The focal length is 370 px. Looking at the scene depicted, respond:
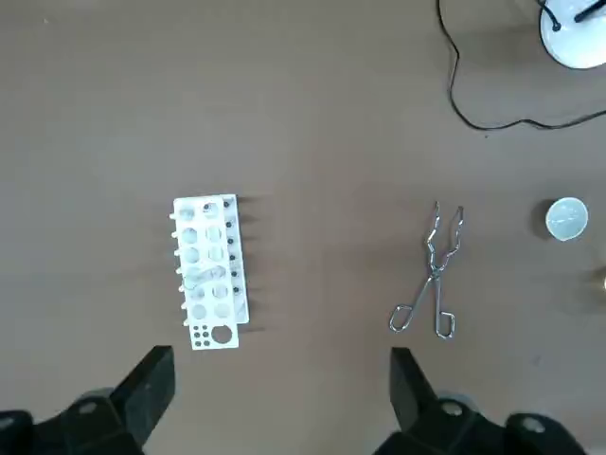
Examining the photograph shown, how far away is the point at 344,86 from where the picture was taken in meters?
0.572

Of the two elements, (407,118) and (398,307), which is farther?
(398,307)

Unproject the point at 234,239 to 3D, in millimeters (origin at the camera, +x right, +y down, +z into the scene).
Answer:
(-114, 11, 599)

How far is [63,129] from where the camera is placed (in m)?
0.590

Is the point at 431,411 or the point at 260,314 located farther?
the point at 260,314

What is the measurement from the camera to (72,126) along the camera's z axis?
1.933 ft

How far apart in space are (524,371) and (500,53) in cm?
53.3

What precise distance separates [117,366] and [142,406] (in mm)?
639

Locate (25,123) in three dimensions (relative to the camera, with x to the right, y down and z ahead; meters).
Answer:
(-0.453, -0.176, 0.590)

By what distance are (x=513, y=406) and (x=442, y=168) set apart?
0.447m

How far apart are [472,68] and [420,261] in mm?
312

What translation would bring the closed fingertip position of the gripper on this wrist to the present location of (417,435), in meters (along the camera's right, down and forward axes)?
(0.033, -0.005, -0.075)

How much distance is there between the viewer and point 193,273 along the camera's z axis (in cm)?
52.6

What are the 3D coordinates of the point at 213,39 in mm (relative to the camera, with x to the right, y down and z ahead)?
(-141, -299, 564)

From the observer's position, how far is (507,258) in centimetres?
61.0

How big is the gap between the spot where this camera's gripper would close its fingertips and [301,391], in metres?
0.553

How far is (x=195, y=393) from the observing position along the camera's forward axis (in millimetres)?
661

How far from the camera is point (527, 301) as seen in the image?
2.040 ft

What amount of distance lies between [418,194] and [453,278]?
0.154 meters

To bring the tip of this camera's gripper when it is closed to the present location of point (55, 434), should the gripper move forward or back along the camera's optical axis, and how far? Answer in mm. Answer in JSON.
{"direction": "back", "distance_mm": 62}

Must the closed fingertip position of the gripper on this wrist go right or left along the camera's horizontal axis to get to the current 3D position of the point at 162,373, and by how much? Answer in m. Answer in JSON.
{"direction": "left", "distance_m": 0.042}

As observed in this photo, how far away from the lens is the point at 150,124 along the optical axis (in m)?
0.586

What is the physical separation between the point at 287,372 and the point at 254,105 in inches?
17.94

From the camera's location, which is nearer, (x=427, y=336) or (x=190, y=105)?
(x=190, y=105)

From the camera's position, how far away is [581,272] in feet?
2.008
